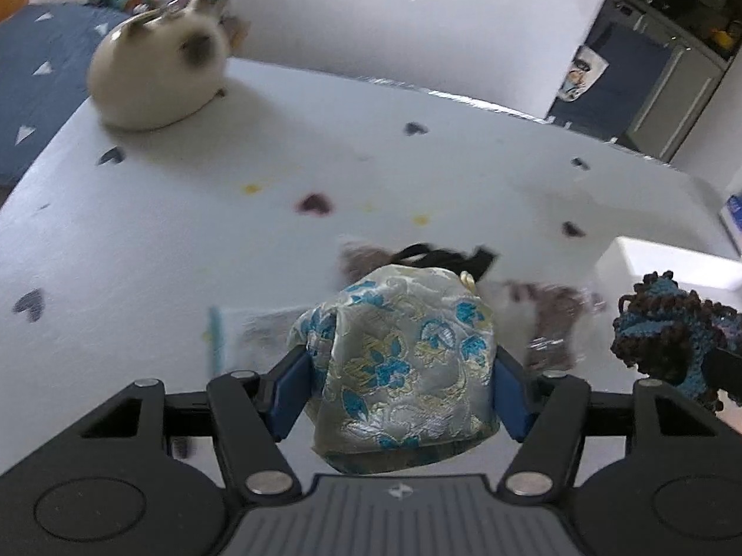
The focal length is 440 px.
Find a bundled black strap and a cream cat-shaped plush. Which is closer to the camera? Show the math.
Bundled black strap: pixel (421, 254), depth ≈ 33.2 cm
Cream cat-shaped plush: pixel (159, 66), depth ≈ 36.8 cm
Comparison: 33.2 < 36.8
Answer: bundled black strap
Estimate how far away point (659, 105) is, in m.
2.213
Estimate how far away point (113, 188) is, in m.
0.345
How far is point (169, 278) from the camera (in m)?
0.306
